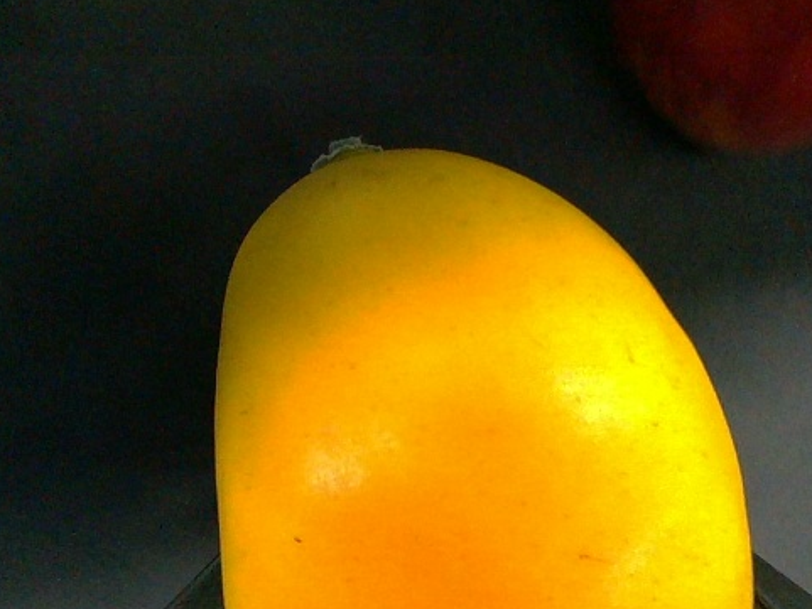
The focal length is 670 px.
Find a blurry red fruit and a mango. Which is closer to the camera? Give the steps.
Blurry red fruit: pixel (785, 43), depth ≈ 11.8 cm
Mango: pixel (481, 491), depth ≈ 6.4 cm
Compare the depths: 6.4 < 11.8
Answer: mango
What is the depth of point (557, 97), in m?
0.18
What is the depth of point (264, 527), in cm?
6.6
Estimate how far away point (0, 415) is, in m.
0.16
